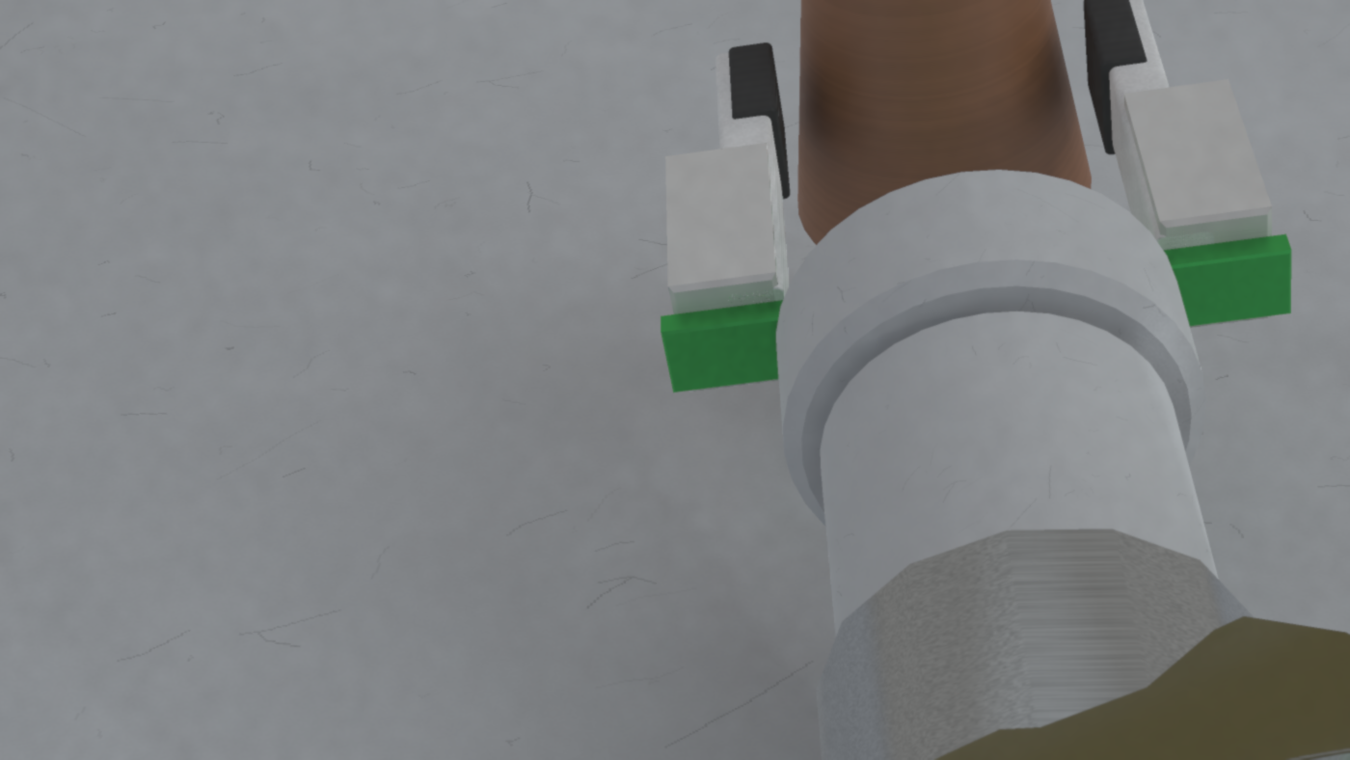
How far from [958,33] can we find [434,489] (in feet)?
0.512

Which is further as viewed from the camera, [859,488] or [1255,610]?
[1255,610]

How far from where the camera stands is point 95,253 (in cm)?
64.7

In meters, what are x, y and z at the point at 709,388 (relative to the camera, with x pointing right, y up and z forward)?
(0.007, -0.002, 0.481)

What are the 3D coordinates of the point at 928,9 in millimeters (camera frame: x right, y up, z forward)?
(53, 78, 507)

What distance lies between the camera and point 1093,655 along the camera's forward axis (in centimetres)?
35.5

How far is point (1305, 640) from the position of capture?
35.3cm

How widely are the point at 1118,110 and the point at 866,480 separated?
0.437 feet

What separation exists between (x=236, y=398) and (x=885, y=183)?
0.168m

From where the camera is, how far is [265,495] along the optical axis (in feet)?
1.798

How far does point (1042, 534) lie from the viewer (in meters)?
0.375

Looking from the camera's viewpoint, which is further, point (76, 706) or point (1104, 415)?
point (76, 706)

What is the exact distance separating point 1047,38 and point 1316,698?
22.3 cm

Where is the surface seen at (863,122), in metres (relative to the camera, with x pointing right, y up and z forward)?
(0.041, 0.056, 0.527)

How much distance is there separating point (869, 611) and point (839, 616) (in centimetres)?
2.3

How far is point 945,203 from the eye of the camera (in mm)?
438

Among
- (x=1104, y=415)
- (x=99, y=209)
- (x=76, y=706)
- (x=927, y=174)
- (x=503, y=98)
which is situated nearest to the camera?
(x=1104, y=415)

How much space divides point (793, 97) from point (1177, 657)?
397mm

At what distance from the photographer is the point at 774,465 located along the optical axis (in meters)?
0.559

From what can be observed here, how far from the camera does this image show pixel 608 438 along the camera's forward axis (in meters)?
0.569

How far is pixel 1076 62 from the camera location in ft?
2.484

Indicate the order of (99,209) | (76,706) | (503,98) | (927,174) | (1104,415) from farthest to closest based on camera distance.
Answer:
1. (503,98)
2. (99,209)
3. (927,174)
4. (76,706)
5. (1104,415)
